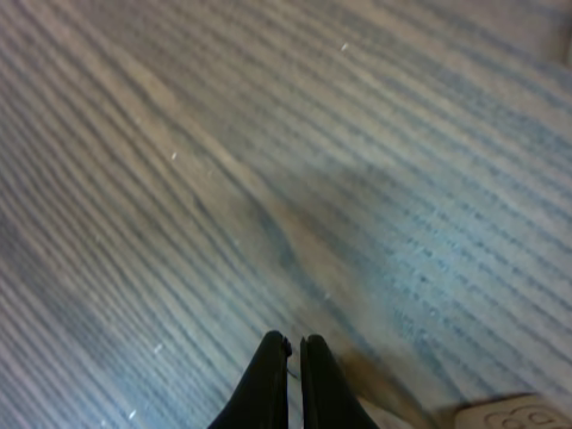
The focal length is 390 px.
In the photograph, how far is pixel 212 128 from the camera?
13.7 cm

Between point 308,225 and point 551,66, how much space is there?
10.0 centimetres

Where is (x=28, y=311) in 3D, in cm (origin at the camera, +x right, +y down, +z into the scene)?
(-8.9, 3.3, 13.6)

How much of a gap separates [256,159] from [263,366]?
7.6cm

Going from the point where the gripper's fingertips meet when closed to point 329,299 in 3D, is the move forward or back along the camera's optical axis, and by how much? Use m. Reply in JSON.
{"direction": "forward", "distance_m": 0.031}

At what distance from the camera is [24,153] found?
14.3 cm

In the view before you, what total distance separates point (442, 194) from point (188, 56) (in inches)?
4.00

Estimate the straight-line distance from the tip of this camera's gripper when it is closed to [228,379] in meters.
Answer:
0.044

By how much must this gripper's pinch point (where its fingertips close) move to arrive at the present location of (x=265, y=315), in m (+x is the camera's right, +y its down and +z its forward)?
(-0.011, -0.001, 0.033)

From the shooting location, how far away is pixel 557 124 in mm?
124

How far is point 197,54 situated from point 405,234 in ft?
0.319

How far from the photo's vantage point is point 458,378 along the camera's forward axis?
119 mm

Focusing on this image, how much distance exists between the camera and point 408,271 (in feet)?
0.408

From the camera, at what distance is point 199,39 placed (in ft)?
0.462

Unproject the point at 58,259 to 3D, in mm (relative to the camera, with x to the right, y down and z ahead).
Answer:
(-79, 16, 137)

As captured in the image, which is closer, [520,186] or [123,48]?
[520,186]

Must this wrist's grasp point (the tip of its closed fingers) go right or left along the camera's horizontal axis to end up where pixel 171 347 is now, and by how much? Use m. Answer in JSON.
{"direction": "left", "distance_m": 0.042}

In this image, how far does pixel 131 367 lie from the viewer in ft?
0.428

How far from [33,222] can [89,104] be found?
46 millimetres

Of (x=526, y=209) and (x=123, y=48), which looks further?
(x=123, y=48)

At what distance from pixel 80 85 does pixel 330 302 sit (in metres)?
0.119

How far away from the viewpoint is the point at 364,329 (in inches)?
4.87

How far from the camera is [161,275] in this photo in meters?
0.133

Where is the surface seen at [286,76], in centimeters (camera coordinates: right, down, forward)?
(0.0, -4.8, 13.6)
